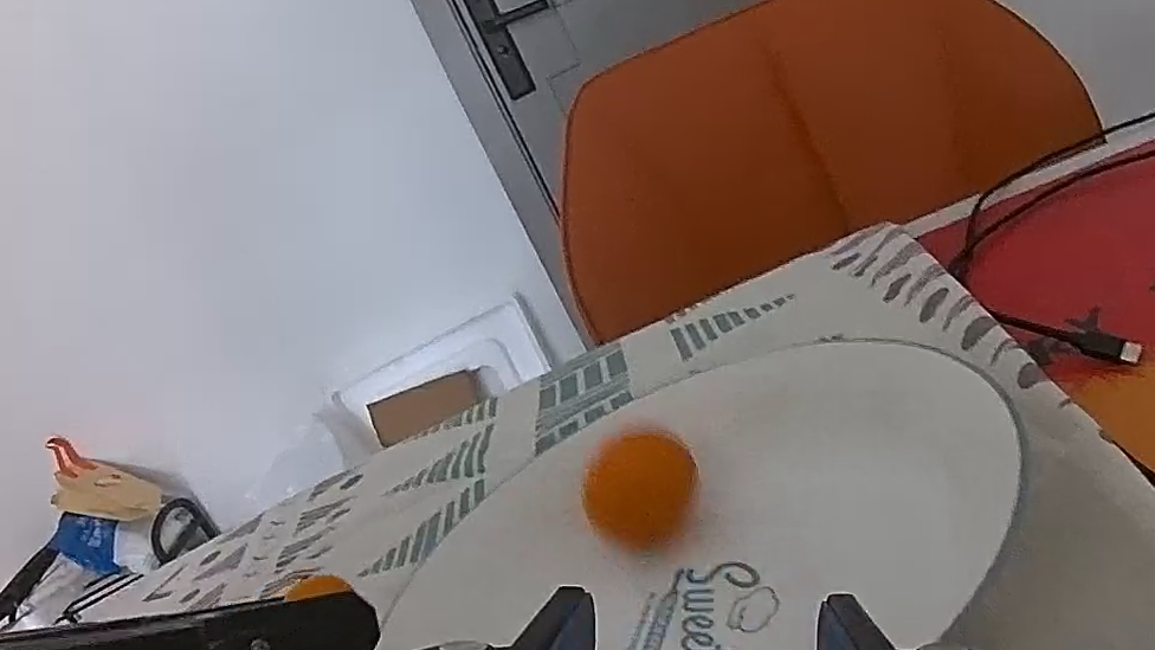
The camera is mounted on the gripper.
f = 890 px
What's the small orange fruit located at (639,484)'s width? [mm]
40 mm

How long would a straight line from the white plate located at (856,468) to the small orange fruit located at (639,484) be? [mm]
76 mm

